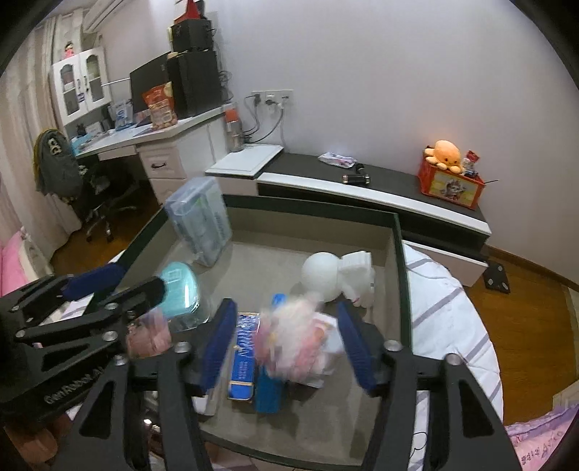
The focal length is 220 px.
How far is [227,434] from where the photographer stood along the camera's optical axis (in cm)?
12.5

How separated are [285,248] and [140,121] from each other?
5.692ft

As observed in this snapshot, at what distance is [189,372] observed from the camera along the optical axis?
2.45 inches

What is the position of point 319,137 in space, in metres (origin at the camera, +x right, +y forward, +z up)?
(0.189, 1.123, 0.616)

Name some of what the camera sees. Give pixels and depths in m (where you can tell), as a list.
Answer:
- blue bar (267, 391): 0.135 m
- white quilted bed (445, 301): 0.191 m
- white round gadget (322, 275): 0.187 m
- white-and-pink brick cat (296, 337): 0.126 m
- blue carton (244, 357): 0.160 m
- upright clear plastic case (199, 221)

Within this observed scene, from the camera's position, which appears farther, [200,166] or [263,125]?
[263,125]

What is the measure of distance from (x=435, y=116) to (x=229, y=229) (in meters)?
1.160

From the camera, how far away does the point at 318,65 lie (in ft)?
2.715

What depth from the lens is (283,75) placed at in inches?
36.41

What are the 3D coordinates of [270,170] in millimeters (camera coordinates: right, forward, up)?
(-74, 1077, 389)

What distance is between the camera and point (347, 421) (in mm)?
130

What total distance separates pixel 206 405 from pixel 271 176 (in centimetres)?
100.7

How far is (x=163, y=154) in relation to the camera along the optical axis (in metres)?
0.882

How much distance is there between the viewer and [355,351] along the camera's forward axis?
0.261 ft

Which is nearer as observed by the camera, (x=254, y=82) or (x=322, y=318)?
(x=322, y=318)

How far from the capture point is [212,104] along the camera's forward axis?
100.1cm

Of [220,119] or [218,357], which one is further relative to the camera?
[220,119]

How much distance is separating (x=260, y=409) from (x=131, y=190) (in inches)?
86.15
